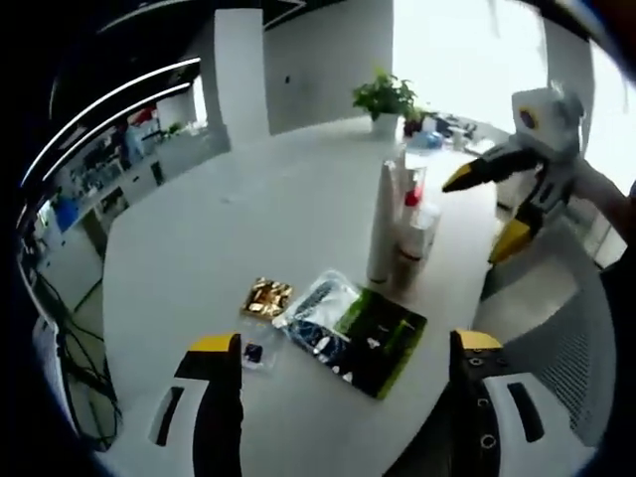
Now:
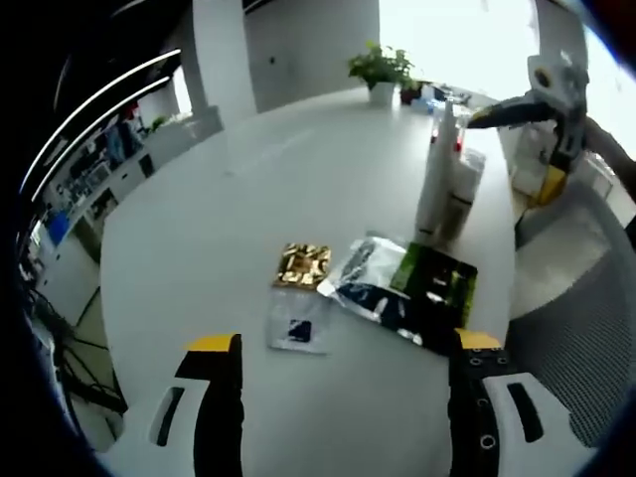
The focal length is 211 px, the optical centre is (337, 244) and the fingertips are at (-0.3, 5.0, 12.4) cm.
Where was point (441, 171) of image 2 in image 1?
[383, 229]
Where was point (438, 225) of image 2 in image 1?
[389, 275]
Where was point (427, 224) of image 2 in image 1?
[375, 274]
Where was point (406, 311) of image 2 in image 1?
[344, 352]
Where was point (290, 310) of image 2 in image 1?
[249, 336]
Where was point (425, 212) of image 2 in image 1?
[373, 263]
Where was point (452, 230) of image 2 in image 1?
[404, 281]
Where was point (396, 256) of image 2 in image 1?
[346, 301]
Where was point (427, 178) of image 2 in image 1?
[372, 232]
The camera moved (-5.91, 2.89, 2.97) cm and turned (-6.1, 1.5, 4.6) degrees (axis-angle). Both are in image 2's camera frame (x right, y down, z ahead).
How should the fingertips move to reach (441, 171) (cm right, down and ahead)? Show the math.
Same point in image 1: (383, 229)
Lens distortion: too large to triangulate
Estimated depth ≈ 16.7 cm
Right of the camera ≈ 9.5 cm
Down from the camera ≈ -6.7 cm
From the fingertips = (right, down, depth) - fingertips = (9.5, -6.7, 16.7) - (-0.3, 5.0, 12.4) = (9.8, -11.7, 4.3) cm
Would the fingertips close on that exact spot? no
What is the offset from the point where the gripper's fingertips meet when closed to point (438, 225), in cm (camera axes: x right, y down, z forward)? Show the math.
Same point in image 1: (389, 275)
Lens distortion: too large to triangulate
Estimated depth ≈ 21.8 cm
Right of the camera ≈ 11.4 cm
Down from the camera ≈ -2.2 cm
From the fingertips = (right, down, depth) - fingertips = (11.4, -2.2, 21.8) - (-0.3, 5.0, 12.4) = (11.7, -7.2, 9.4) cm
Would the fingertips close on that exact spot? no
